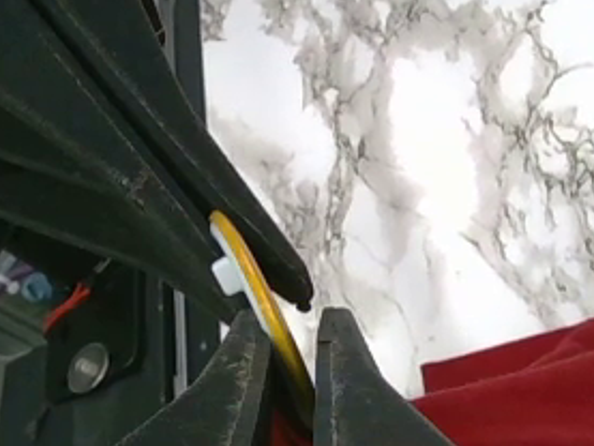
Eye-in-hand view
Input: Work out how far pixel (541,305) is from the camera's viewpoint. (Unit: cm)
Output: 34.8
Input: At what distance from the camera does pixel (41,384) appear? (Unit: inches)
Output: 19.9
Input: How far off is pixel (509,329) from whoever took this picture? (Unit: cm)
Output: 35.1
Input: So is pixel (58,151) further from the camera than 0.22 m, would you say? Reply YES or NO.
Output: NO
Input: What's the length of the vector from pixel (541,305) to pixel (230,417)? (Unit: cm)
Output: 27.6
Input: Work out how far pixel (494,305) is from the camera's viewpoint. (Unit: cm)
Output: 36.1
